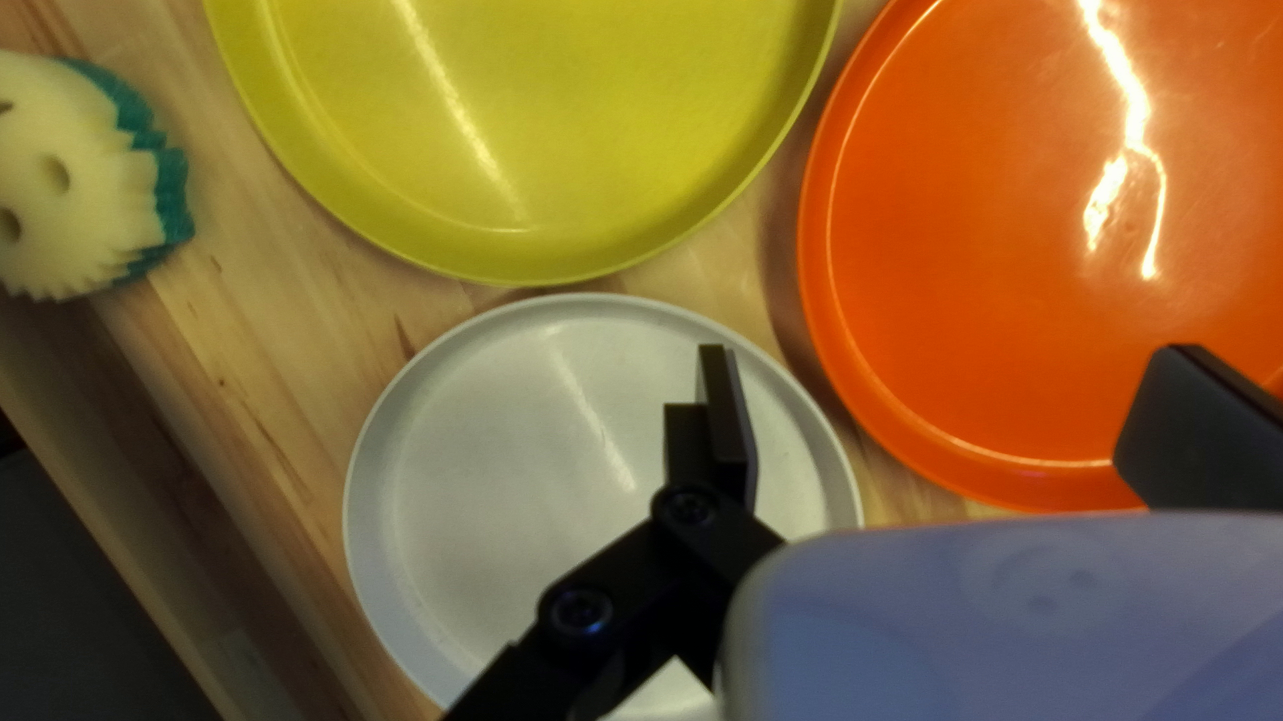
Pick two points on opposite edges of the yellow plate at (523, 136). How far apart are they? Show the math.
Real span ≈ 20.9 cm
Opposite edges: (268, 142), (778, 142)
Apparent span = 778 − 268 = 510 px
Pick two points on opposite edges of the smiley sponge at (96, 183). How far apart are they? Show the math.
Real span ≈ 9.5 cm
Opposite edges: (96, 66), (96, 289)
Apparent span = 289 − 66 = 223 px
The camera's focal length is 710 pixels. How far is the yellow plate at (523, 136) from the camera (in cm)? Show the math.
Depth = focal length × real span ÷ apparent span = 710 × 20.9 ÷ 510 = 29.1 cm
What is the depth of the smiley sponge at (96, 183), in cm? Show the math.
Depth = focal length × real span ÷ apparent span = 710 × 9.5 ÷ 223 = 30.2 cm
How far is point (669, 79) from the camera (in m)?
0.29
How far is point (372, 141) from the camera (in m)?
0.31
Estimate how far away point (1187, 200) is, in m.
0.29
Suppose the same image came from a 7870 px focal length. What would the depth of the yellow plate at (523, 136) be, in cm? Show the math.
Depth = focal length × real span ÷ apparent span = 7870 × 20.9 ÷ 510 = 322.5 cm
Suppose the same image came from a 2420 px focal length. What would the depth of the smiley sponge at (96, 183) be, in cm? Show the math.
Depth = focal length × real span ÷ apparent span = 2420 × 9.5 ÷ 223 = 103.1 cm
